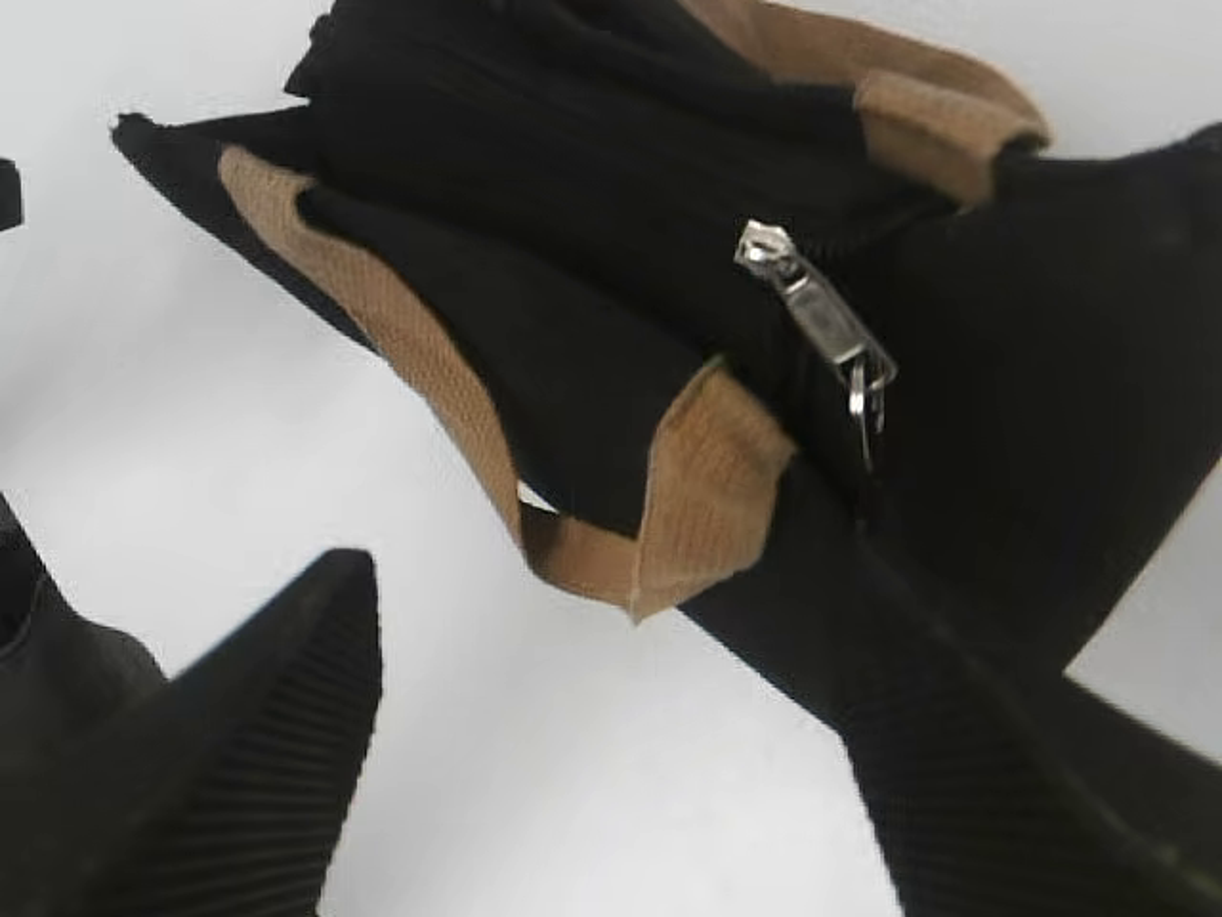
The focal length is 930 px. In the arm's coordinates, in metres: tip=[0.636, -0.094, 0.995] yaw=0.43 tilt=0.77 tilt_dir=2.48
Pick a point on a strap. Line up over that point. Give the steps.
Strap: at (718, 453)
Going straight down, the gripper lands at: (856, 637)
Gap right in the image ~ 0.002 m
Gap up in the image ~ 0.031 m
Image right, in the arm's axes = (cos(yaw), sin(yaw)) = (cos(0.43), sin(0.43)) = (0.909, 0.417)
Image up, in the arm's axes = (-sin(yaw), cos(yaw)) = (-0.417, 0.909)
Move = gap right * image right + gap up * image up = 0.002 * (0.909, 0.417) + 0.031 * (-0.417, 0.909) = (-0.011, 0.029) m
New position = tip + move = (0.636, -0.094) + (-0.011, 0.029) = (0.625, -0.065) m
Distance to move = sqrt((-0.011)**2 + 0.029**2) = 0.031 m
Lined up before moving (within 0.02 m)? 0.031 >= 0.02, so no
